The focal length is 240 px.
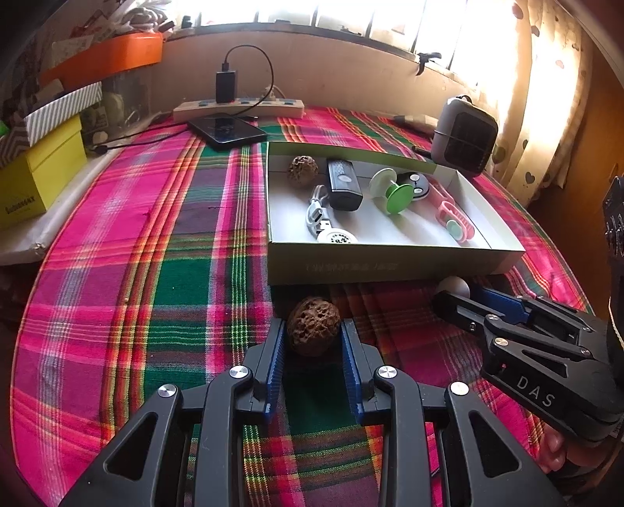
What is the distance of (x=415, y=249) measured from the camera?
0.446ft

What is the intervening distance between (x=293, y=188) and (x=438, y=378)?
0.20 m

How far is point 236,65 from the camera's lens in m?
0.40

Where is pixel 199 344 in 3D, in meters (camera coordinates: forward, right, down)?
(0.115, -0.061, 0.043)

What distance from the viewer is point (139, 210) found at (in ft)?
0.57

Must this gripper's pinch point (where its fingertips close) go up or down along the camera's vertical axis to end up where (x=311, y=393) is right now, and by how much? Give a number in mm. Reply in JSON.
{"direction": "down", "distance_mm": 30}

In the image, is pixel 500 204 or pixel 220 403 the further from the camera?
pixel 500 204

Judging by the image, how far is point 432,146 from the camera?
339 millimetres

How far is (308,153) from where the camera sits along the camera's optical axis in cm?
22.2

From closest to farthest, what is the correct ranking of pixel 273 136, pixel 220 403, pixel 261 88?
1. pixel 220 403
2. pixel 273 136
3. pixel 261 88

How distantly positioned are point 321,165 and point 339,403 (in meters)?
0.21

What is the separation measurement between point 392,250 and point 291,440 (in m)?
0.12

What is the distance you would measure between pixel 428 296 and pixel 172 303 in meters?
0.17

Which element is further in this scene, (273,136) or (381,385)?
(273,136)

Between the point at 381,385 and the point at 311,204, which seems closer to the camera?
the point at 381,385

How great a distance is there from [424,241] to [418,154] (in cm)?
25.4

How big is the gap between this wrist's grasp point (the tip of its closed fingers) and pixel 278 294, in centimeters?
3.0

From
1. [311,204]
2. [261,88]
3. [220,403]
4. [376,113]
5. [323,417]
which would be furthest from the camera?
[376,113]

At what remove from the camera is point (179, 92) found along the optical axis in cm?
40.0

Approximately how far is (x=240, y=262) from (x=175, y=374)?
0.274ft

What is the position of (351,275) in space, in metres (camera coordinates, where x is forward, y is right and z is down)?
(0.147, 0.025, 0.006)

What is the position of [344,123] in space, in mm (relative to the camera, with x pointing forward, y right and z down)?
(422, 66, -287)

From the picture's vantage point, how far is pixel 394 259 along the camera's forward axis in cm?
14.0

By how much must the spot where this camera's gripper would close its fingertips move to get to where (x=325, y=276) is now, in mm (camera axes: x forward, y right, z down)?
(12, 8, -28)

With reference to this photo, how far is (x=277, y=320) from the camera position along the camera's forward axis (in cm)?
11.8

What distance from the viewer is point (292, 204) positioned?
0.658 ft

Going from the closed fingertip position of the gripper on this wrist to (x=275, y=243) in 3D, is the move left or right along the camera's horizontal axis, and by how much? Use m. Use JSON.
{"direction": "left", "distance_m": 0.018}
